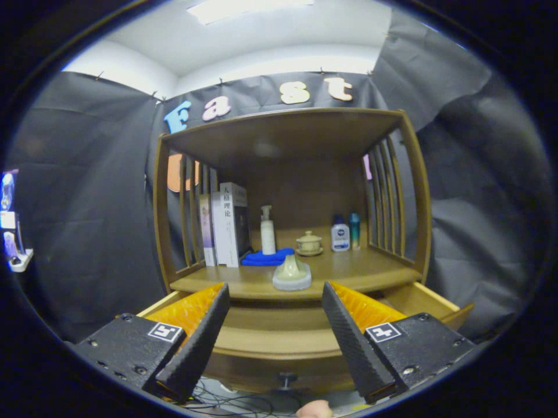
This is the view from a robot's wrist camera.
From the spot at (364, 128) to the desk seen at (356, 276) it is 392 millimetres.
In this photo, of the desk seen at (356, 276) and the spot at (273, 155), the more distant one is the spot at (273, 155).
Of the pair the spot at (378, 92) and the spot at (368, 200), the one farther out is the spot at (378, 92).
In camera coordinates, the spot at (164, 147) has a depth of 367 millimetres.
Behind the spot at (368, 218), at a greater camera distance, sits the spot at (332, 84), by 523 millimetres.
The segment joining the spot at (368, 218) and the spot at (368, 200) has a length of 73 millimetres.
